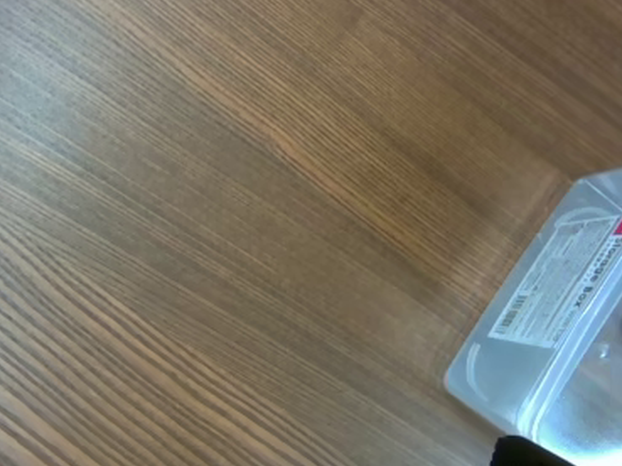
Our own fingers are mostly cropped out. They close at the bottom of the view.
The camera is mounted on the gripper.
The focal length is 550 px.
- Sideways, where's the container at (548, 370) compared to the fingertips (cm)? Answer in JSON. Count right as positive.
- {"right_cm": 13.9}
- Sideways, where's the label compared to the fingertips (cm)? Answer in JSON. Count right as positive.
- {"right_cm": 17.9}
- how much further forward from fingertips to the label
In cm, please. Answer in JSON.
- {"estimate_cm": 18.3}
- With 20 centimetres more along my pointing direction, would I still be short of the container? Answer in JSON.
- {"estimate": false}
